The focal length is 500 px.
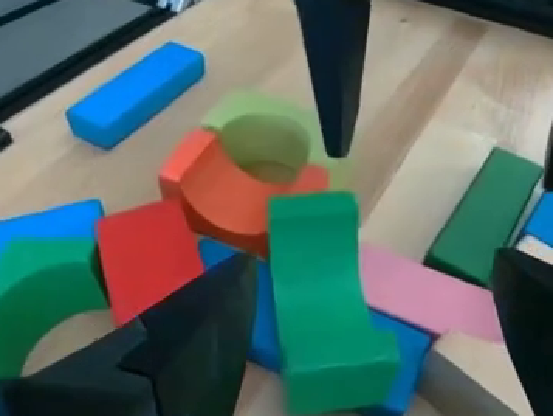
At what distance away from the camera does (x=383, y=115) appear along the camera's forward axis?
0.262m

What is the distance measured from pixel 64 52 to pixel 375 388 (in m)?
2.023

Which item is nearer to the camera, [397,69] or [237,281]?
[237,281]

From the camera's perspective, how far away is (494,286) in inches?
3.86

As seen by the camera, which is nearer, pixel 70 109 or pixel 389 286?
pixel 389 286

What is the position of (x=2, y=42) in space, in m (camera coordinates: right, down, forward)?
(-1.012, -0.616, 1.938)

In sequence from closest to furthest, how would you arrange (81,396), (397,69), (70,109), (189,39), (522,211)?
(81,396) → (522,211) → (70,109) → (397,69) → (189,39)

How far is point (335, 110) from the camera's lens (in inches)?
5.74

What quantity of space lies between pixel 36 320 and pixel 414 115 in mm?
196

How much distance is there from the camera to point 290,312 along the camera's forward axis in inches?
5.74

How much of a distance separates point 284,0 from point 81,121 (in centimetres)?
18.1

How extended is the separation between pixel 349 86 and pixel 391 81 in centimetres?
14.8

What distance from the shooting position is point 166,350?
68 mm

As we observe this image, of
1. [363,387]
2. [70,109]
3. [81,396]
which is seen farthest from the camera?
[70,109]

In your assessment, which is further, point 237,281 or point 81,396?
point 237,281

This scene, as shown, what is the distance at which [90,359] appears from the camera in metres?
0.066

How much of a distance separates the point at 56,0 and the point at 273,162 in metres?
2.309

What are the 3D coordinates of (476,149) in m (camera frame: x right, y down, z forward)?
(0.101, -0.029, 0.244)

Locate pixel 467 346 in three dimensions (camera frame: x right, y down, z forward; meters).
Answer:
(0.056, 0.041, 0.144)

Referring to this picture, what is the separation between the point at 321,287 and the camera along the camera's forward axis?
0.152 m

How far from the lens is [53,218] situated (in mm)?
197

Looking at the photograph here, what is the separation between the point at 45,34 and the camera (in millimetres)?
1984

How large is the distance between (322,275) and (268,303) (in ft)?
0.084
